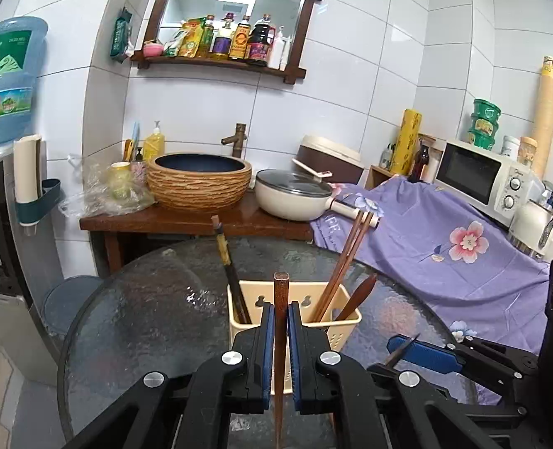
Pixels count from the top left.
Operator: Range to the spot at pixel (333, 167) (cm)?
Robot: 102.8
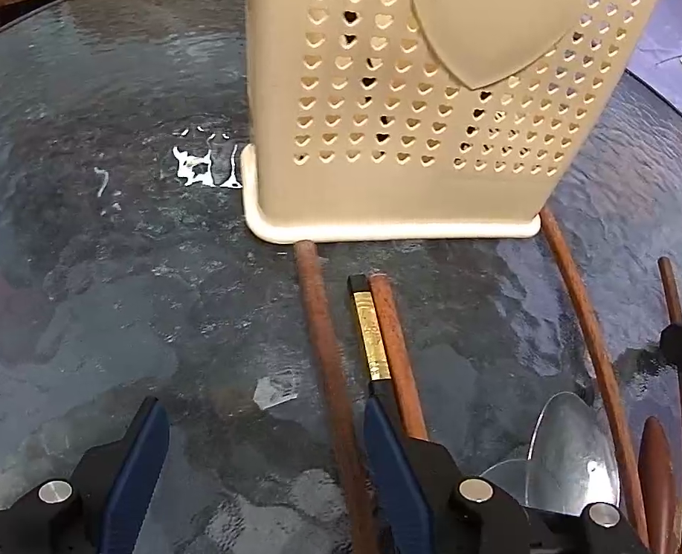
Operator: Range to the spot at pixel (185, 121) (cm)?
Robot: 21.8
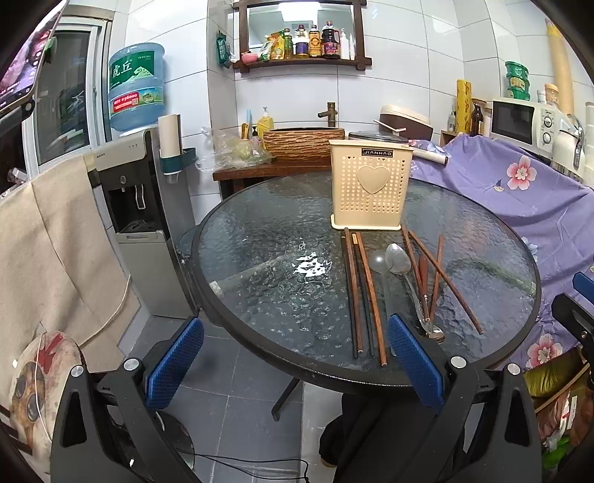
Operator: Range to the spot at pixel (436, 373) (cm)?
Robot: 6.1
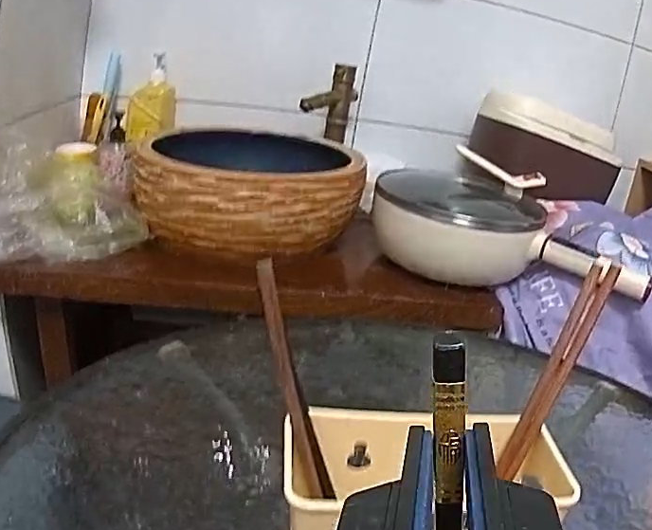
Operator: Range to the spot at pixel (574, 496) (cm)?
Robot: 24.9
